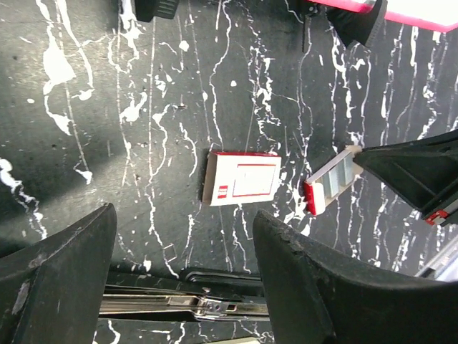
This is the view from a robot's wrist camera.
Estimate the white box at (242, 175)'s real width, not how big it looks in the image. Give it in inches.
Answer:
1.6
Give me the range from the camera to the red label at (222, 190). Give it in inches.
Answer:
9.2
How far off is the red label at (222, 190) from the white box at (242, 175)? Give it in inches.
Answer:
0.8
